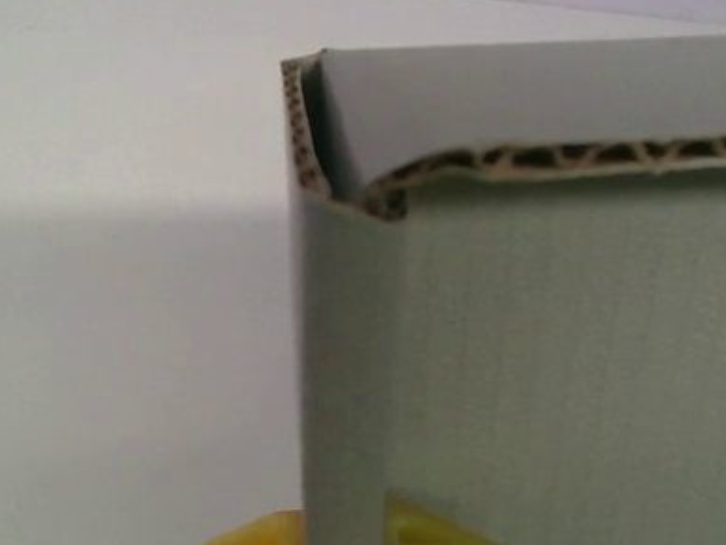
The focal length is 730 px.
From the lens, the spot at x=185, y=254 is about 12 inches away.
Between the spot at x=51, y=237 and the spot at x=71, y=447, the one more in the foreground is the spot at x=71, y=447.
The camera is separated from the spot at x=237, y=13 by 18 inches.
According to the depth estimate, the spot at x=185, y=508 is 10 inches from the camera.
